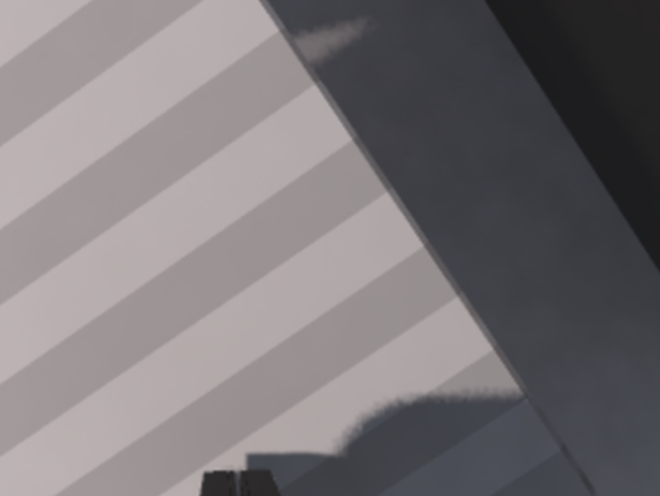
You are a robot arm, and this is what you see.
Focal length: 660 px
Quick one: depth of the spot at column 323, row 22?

Approximately 79 cm.

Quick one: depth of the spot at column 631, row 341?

Approximately 90 cm.

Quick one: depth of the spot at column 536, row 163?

Approximately 86 cm.

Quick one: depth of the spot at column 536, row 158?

Approximately 86 cm.

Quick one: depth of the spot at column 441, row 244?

Approximately 85 cm.

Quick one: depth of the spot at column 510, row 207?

Approximately 86 cm.

